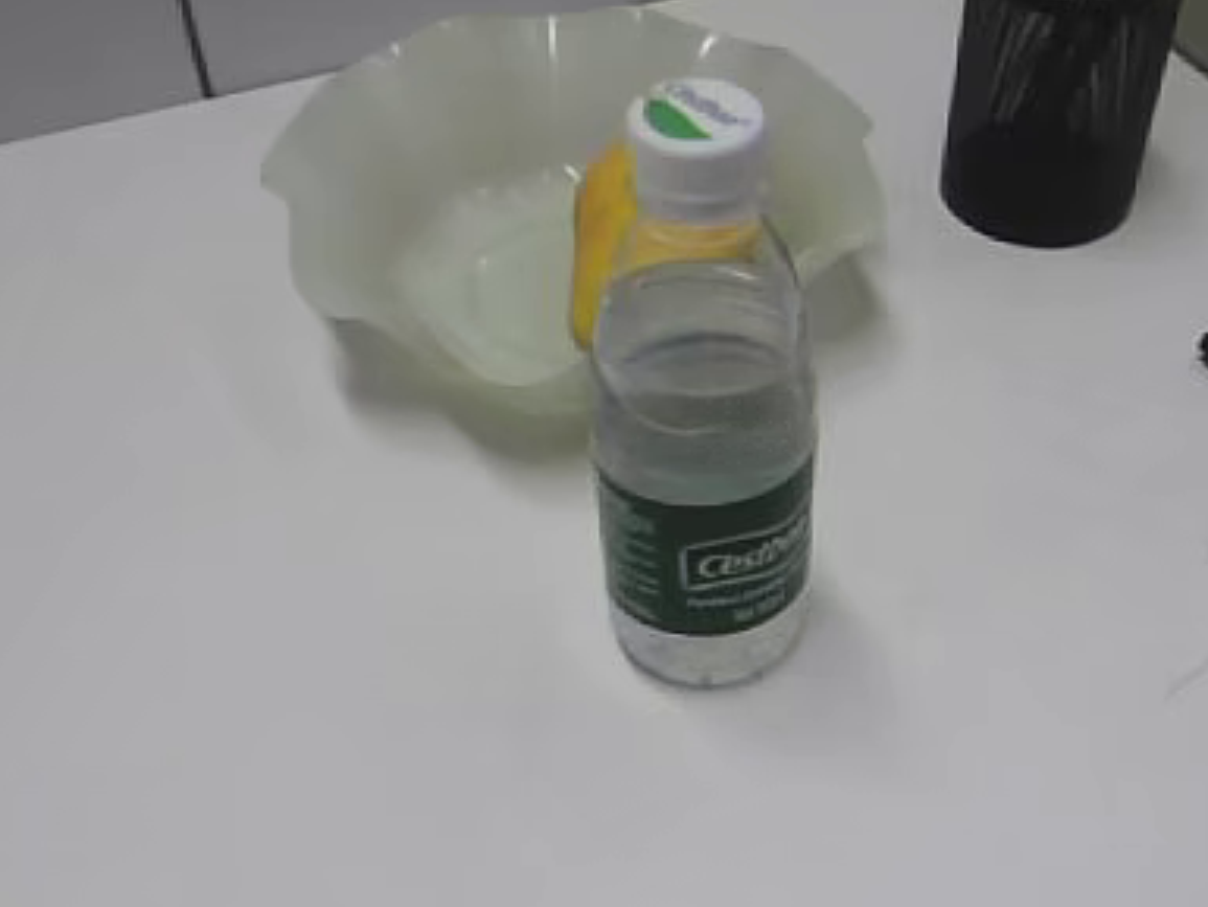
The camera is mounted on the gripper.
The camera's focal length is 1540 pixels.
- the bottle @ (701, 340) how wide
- Something like 0.053 m.
